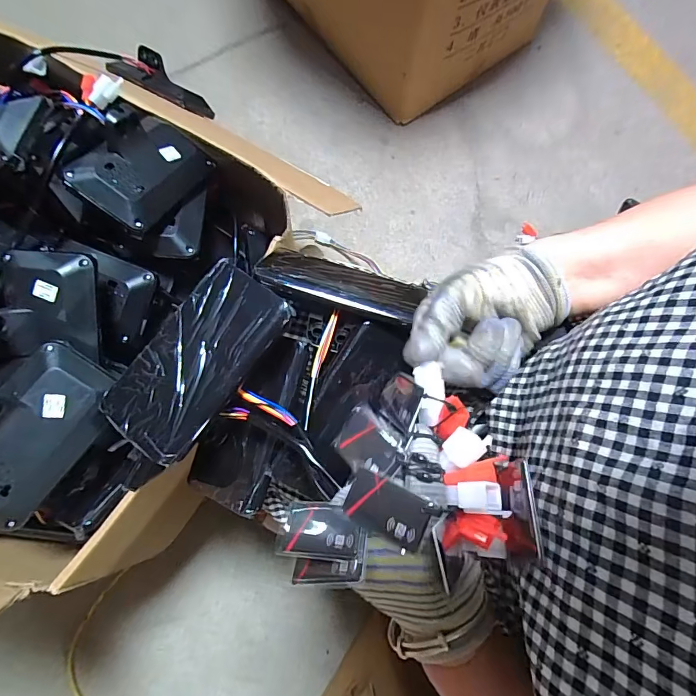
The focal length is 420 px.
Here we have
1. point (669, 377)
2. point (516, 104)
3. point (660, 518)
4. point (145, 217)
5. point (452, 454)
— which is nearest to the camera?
point (660, 518)

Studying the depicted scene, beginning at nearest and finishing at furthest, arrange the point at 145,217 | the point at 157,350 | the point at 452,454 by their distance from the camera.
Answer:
the point at 452,454 < the point at 157,350 < the point at 145,217

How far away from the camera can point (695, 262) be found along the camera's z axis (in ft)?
0.692

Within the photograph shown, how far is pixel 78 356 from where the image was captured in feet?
1.320

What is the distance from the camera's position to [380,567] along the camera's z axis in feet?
0.802

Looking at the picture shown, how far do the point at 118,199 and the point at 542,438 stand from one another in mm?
449

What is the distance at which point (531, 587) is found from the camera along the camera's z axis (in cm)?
21.3

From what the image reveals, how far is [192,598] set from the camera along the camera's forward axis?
76.3cm

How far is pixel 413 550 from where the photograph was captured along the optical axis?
0.772ft

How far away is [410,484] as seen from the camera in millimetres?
248

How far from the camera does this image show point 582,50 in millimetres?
1109

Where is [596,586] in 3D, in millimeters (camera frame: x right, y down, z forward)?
(107, 102, 179)

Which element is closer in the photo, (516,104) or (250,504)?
(250,504)

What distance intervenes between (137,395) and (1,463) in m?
0.149

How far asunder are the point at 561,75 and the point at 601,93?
0.112 metres

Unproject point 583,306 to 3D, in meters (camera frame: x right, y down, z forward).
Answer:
(0.176, -0.031, 0.311)

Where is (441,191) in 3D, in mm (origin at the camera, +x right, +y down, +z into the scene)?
(218, -366, 974)

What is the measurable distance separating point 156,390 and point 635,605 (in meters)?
0.331

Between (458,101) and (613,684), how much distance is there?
3.733 ft

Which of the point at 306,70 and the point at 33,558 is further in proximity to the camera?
the point at 306,70

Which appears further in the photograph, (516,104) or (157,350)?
(516,104)

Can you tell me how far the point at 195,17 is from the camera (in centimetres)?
133.1

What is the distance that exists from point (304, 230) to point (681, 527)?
859mm
